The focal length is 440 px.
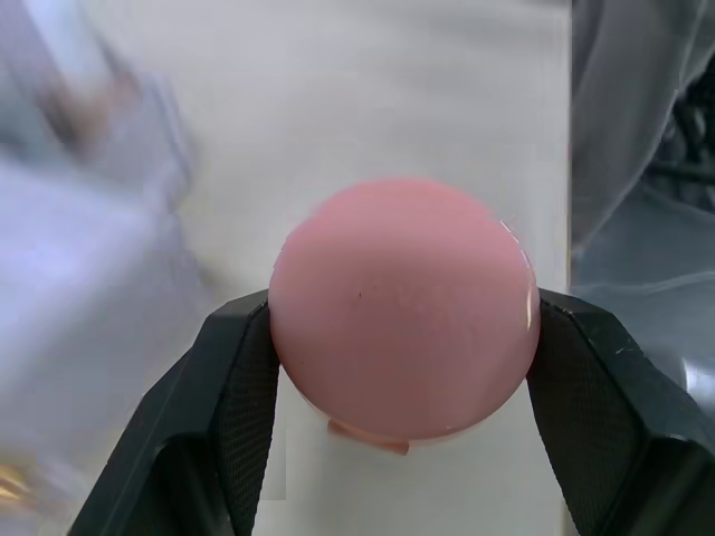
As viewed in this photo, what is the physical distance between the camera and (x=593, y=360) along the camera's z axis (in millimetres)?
64

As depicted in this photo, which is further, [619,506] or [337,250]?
[337,250]

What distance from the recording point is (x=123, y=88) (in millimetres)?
250

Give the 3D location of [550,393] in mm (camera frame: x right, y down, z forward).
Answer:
(35, 24, 78)

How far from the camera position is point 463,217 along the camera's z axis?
8.4 cm

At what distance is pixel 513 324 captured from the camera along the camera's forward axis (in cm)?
7.8

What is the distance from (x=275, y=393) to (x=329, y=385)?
1.5 cm

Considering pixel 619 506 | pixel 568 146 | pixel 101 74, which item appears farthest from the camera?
pixel 568 146

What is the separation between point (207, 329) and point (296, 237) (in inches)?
1.02

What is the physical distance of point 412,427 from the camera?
0.246 feet

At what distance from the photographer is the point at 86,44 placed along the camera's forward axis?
0.740 ft

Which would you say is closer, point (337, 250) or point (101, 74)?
point (337, 250)

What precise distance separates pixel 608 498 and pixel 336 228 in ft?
0.200

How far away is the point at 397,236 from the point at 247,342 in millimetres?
32

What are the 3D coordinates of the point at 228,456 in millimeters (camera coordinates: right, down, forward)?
(-18, 27, 61)

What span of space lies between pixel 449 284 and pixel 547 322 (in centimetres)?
2.0

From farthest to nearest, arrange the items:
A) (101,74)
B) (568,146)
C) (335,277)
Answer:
(568,146), (101,74), (335,277)

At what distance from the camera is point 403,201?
85 mm

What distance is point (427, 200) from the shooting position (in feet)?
0.280

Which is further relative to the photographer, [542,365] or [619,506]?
[542,365]

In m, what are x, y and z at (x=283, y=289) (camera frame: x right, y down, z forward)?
(-0.013, 0.005, 0.084)

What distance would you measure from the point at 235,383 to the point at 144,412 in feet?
0.041

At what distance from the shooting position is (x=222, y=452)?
0.196 feet
